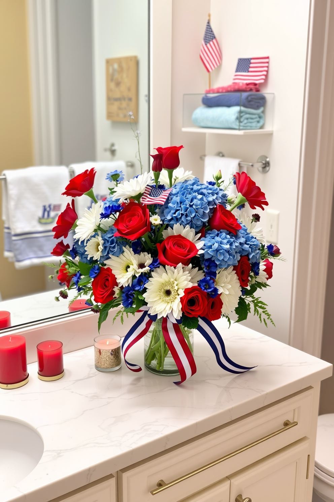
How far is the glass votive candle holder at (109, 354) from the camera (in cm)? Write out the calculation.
Edges: (107, 333), (107, 371)
True size ≈ 9.6 cm
Size in pixels = 371 - 333 = 38 px
Focal length ≈ 490 px
Distance from the camera = focal length * true size / size in pixels = 490 * 9.6 / 38 = 123.8 cm
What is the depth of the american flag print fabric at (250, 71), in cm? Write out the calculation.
Edges: (235, 69), (267, 69)
True size ≈ 10.5 cm
Size in pixels = 267 - 235 = 32 px
Distance from the camera = focal length * true size / size in pixels = 490 * 10.5 / 32 = 160.8 cm
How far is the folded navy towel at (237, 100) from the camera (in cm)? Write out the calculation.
Edges: (201, 98), (265, 102)
True size ≈ 19.9 cm
Size in pixels = sqrt((265 - 201)^2 + (102 - 98)^2) = 64 px
Distance from the camera = focal length * true size / size in pixels = 490 * 19.9 / 64 = 152.4 cm
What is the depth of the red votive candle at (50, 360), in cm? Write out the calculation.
Edges: (49, 340), (51, 380)
True size ≈ 9.8 cm
Size in pixels = sqrt((51 - 49)^2 + (380 - 340)^2) = 40 px
Distance from the camera = focal length * true size / size in pixels = 490 * 9.8 / 40 = 120.0 cm
